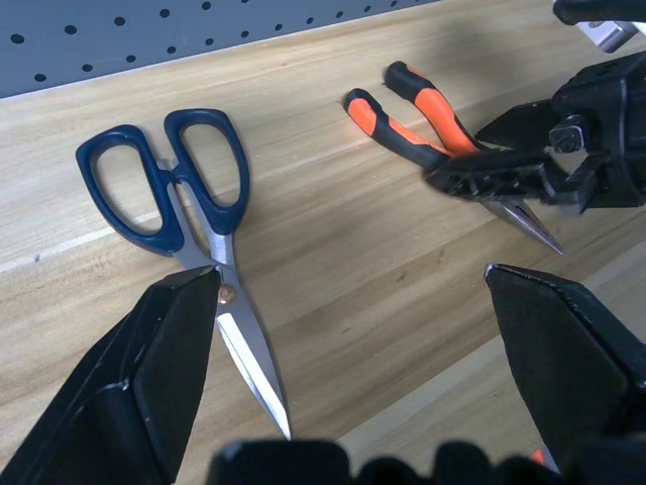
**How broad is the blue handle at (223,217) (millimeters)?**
39 millimeters

